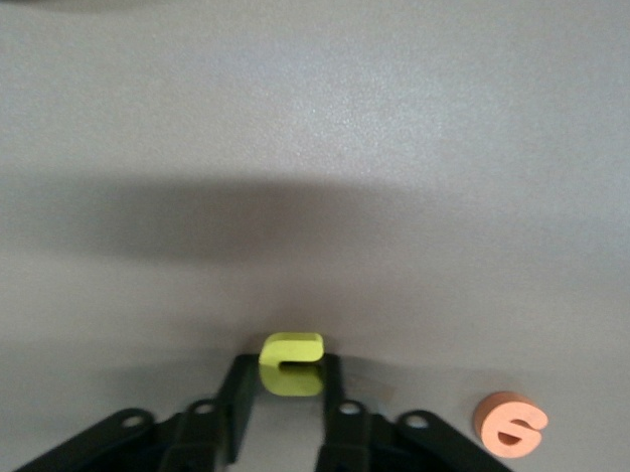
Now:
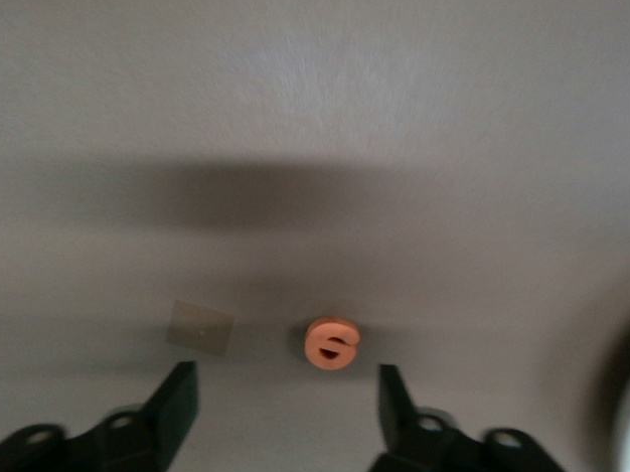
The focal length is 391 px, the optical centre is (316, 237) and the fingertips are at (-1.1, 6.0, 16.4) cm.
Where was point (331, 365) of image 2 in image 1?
[510, 453]
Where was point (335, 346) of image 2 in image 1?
[517, 430]
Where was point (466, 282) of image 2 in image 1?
out of view
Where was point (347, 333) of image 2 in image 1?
[533, 415]
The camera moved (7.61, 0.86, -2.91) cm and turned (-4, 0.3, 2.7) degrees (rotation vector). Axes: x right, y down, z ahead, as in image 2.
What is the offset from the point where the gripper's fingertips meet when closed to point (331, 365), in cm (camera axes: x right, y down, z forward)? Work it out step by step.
In image 1: (510, 453)
Lens distortion: small
Corrected for the turn = (510, 453) rotated by (4, -0.3, -2.7) degrees = (510, 409)
Disparity in x = 510 - 331 = 179 px
Pixels from centre = 510 - 316 = 194 px
Depth = (focal length · move right - pixels from centre · move ahead) / disparity = (391 · 7.61 - 194 · (-2.91)) / 179 = (2975.51 - (-564.54)) / 179 = 3540.05 / 179 = 19.8 cm
Right of the camera = (x - centre x) · depth / focal length = (331 - 316) · 19.8 / 391 = 0.8 cm
Down from the camera = (y - centre y) · depth / focal length = (365 - 237) · 19.8 / 391 = 6.5 cm
Offset = (right, down, depth) - fingertips = (0.8, 6.5, 19.8) - (-1.1, 6.0, 16.4) = (1.9, 0.5, 3.4) cm
Between the fingers? no
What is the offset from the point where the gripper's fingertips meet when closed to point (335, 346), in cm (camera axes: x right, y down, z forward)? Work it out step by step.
In image 1: (517, 430)
Lens distortion: small
Corrected for the turn = (517, 430) rotated by (4, -0.3, -2.7) degrees = (516, 388)
Disparity in x = 516 - 335 = 181 px
Pixels from centre = 516 - 316 = 200 px
Depth = (focal length · move right - pixels from centre · move ahead) / disparity = (391 · 7.61 - 200 · (-2.91)) / 181 = (2975.51 - (-582)) / 181 = 3557.51 / 181 = 19.7 cm
Right of the camera = (x - centre x) · depth / focal length = (335 - 316) · 19.7 / 391 = 1.0 cm
Down from the camera = (y - centre y) · depth / focal length = (346 - 237) · 19.7 / 391 = 5.5 cm
Offset = (right, down, depth) - fingertips = (1.0, 5.5, 19.7) - (-1.1, 6.0, 16.4) = (2.1, -0.5, 3.3) cm
Between the fingers? no
